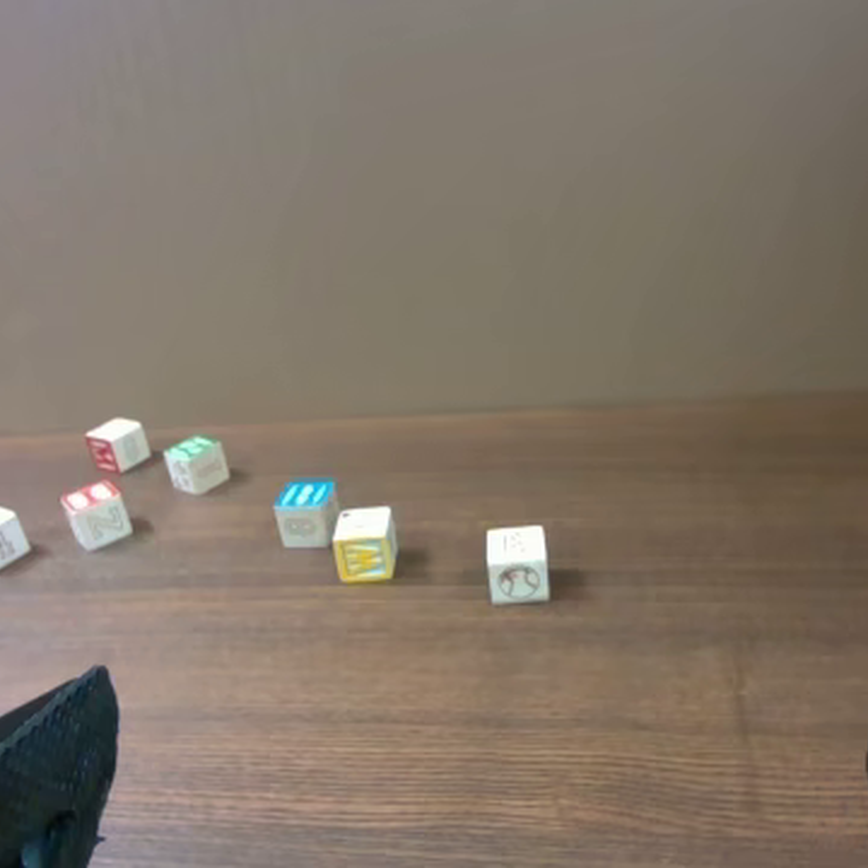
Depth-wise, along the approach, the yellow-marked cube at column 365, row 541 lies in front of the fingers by 295 mm.
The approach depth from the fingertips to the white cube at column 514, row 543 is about 276 mm.
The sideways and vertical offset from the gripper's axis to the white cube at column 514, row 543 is 9 mm right and 152 mm down.
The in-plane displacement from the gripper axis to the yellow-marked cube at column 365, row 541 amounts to 73 mm left and 163 mm down.
